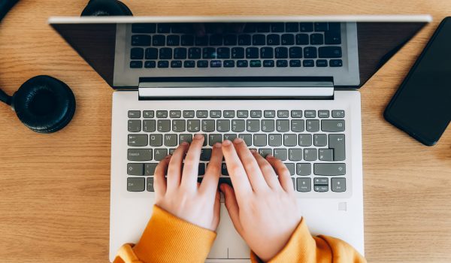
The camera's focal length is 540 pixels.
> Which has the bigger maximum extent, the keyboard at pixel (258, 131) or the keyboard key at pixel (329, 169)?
The keyboard
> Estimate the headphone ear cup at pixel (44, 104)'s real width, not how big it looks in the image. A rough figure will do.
0.08m
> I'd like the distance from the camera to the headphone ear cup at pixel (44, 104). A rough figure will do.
0.68m
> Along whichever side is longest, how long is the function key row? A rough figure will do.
0.27m
